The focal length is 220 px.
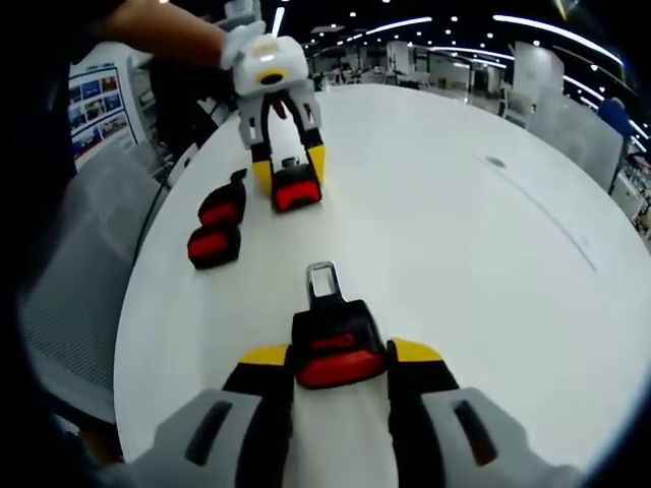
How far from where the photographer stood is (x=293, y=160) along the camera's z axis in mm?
301

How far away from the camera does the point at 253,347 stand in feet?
0.434

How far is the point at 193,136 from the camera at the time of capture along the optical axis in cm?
82.7

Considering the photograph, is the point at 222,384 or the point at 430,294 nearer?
the point at 222,384

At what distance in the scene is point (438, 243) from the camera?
0.579ft

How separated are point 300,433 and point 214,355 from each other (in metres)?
0.083

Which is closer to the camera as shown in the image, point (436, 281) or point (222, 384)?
point (222, 384)

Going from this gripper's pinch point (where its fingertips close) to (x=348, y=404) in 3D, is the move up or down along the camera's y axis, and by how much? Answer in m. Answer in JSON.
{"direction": "down", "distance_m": 0.028}

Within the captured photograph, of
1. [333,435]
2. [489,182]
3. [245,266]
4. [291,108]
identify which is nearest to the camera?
[333,435]

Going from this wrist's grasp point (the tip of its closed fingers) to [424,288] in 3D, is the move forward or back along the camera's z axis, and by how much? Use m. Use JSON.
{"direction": "forward", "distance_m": 0.024}

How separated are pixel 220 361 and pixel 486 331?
192 millimetres

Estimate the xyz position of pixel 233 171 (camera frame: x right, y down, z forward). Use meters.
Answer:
(-0.175, -0.140, 0.335)

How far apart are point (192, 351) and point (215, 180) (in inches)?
11.68

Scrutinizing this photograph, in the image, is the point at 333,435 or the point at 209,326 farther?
the point at 209,326

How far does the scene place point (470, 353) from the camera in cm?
11.0

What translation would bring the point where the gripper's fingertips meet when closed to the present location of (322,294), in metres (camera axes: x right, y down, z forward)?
(-0.011, -0.031, 0.023)

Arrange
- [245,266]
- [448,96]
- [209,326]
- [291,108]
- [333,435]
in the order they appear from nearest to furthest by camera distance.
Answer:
[333,435]
[209,326]
[245,266]
[291,108]
[448,96]

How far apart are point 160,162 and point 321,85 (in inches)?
53.61

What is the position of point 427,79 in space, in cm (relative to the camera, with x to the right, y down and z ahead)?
(233.7, -418.7, 364.5)

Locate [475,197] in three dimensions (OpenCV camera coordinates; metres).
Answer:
(0.176, -0.065, 0.217)

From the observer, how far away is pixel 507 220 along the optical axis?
187 mm

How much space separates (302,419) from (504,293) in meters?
0.175

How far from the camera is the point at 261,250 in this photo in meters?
0.193

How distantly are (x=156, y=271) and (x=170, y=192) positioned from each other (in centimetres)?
24.0

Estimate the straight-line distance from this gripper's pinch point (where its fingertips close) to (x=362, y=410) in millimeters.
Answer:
43

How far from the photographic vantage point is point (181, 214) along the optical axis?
0.267 metres

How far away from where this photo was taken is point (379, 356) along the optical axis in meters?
0.100
